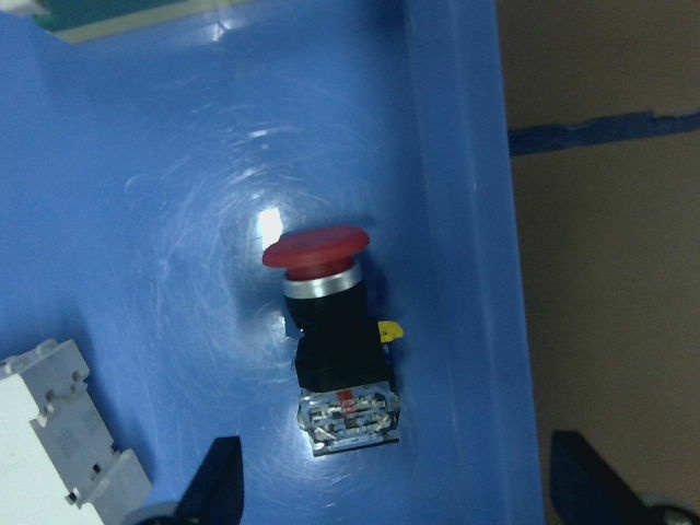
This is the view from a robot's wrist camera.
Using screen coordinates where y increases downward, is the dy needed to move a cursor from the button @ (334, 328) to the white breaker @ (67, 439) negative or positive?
positive

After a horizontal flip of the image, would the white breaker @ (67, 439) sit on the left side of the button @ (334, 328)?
no

